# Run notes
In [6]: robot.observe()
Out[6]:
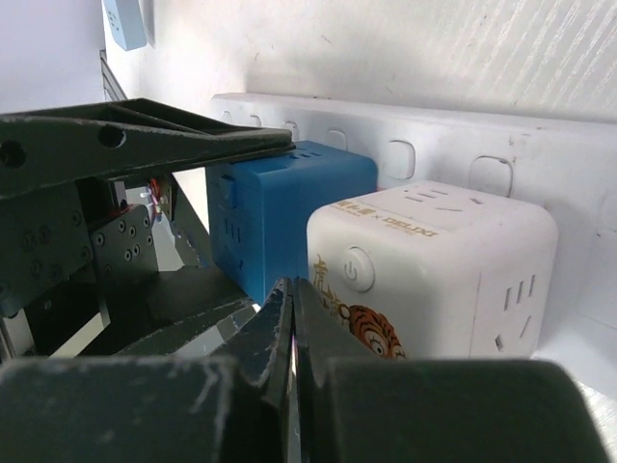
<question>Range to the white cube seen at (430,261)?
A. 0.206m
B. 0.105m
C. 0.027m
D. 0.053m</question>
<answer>B</answer>
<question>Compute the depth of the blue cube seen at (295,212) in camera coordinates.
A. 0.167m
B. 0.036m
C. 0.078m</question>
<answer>A</answer>
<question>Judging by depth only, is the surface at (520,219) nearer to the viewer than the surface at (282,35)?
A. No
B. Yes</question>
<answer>B</answer>
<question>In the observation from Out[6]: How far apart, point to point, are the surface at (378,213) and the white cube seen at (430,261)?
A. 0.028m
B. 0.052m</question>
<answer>A</answer>
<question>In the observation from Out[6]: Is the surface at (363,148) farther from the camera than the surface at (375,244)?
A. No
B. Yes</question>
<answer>B</answer>
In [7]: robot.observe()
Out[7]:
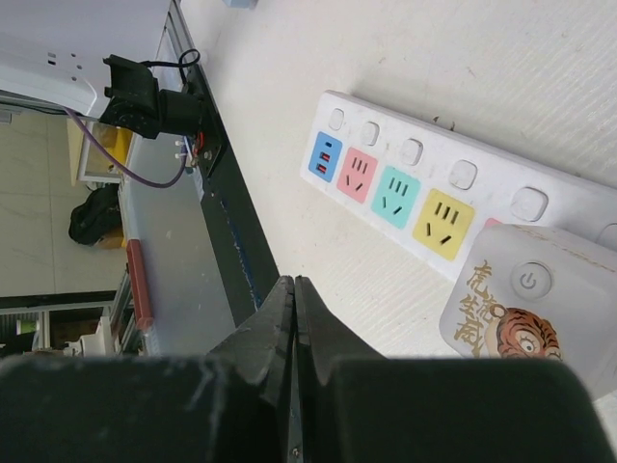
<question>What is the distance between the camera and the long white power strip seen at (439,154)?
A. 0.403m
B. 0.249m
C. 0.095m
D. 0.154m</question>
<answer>B</answer>
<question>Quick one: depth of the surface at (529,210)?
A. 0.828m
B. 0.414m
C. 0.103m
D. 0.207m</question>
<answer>D</answer>
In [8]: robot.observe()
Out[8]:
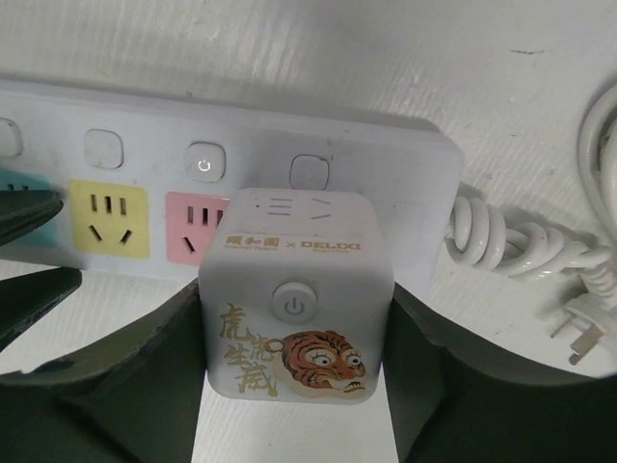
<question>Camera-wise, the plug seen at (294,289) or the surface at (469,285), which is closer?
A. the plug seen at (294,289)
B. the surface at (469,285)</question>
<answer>A</answer>
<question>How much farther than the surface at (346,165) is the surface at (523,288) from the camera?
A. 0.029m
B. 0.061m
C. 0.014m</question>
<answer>B</answer>
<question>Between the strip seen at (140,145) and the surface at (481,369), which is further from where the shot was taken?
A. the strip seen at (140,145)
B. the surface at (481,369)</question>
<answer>A</answer>
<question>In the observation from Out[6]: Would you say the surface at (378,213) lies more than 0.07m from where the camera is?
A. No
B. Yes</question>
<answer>B</answer>
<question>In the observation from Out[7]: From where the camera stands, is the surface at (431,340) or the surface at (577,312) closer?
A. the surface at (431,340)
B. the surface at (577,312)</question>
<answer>B</answer>
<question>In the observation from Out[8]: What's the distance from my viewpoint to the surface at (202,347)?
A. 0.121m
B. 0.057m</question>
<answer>A</answer>
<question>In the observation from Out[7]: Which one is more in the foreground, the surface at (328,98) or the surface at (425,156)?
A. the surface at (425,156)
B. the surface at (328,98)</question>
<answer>A</answer>
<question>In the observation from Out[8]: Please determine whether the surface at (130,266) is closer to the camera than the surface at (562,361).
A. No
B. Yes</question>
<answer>B</answer>
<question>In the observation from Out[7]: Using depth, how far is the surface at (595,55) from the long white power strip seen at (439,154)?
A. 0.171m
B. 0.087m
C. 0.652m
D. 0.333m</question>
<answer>B</answer>
